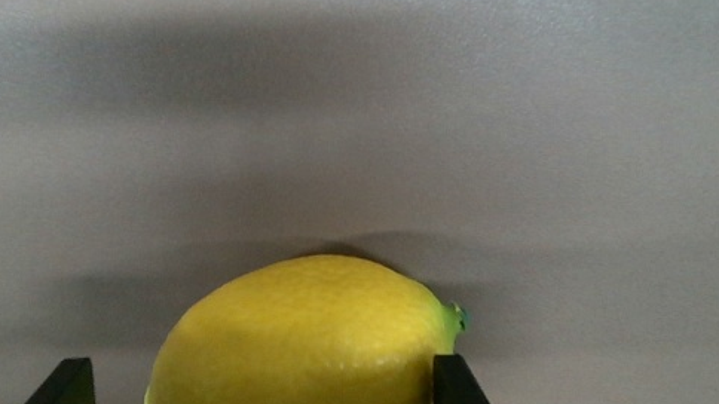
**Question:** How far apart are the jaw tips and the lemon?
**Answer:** Approximately 0.031 metres.

